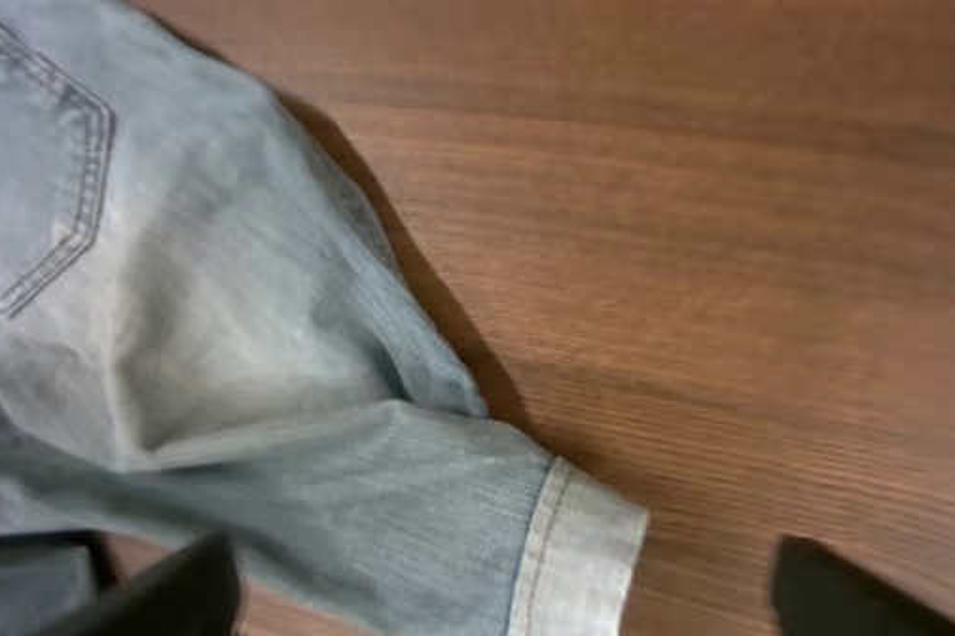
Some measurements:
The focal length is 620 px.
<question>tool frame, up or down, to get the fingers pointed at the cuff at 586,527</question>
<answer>down</answer>
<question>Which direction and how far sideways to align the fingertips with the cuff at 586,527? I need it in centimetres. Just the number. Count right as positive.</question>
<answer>2.2</answer>
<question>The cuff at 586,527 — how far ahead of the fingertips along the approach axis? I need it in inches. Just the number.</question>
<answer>3.6</answer>
